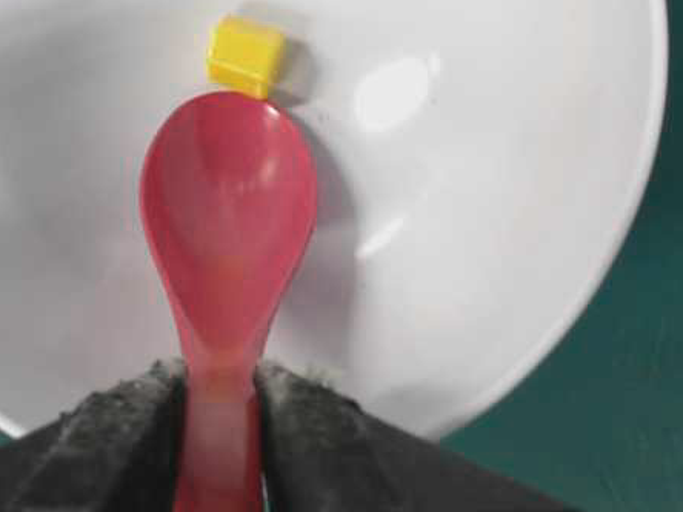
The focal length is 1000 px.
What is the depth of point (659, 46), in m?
0.164
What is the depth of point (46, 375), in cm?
19.7
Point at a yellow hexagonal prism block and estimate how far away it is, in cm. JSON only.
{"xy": [246, 54], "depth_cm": 22.0}
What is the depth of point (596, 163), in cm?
17.9
